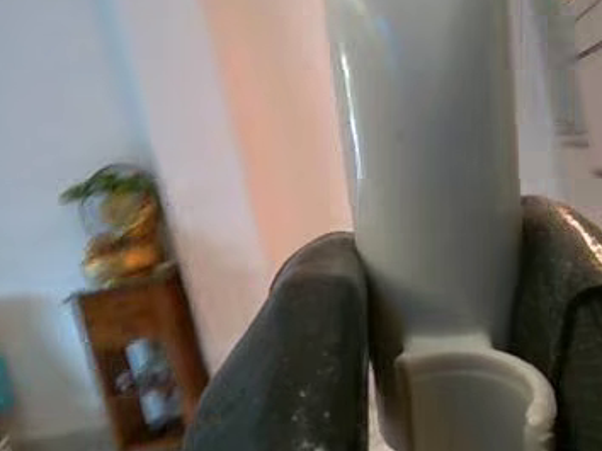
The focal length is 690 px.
What depth does the camera see the surface at column 349, row 70 at? Measure in cm. No need to be exact.
Answer:
The depth is 8 centimeters.
I'd like the distance from the camera to the surface at column 398, row 370. Measure in cm. No need to be exact.
Answer:
8 centimeters or so.
Tell me the distance from the viewpoint to the surface at column 531, row 222. Measure in cm. No need to be exact.
Answer:
Estimated at 8 centimeters.
Along the viewing direction, how far away is the surface at column 395, row 378? Measure in cm. No need to be exact.
Answer:
Depth: 8 centimeters.
I'm wondering how far the surface at column 488, row 405 is from the surface at column 349, row 70. Measure in cm. No need to be exact.
Answer:
Best guess: 4 centimeters.
